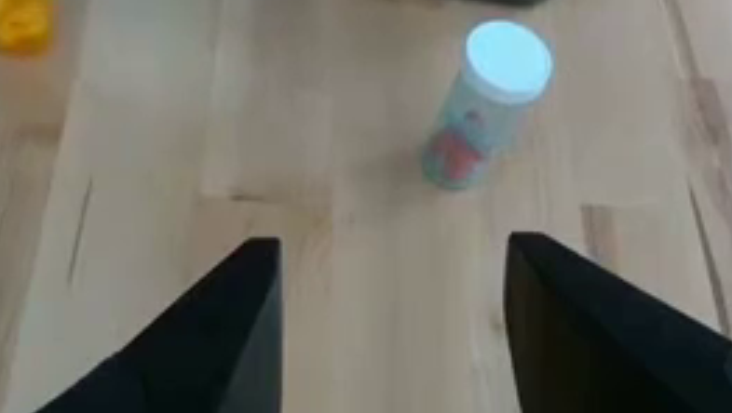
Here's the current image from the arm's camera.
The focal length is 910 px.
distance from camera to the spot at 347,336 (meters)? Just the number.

0.277

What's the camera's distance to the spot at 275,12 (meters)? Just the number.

0.333

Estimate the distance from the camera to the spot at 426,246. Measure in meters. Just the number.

0.298

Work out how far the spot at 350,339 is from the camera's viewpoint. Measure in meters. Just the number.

0.277

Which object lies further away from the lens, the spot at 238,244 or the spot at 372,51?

spot at 372,51

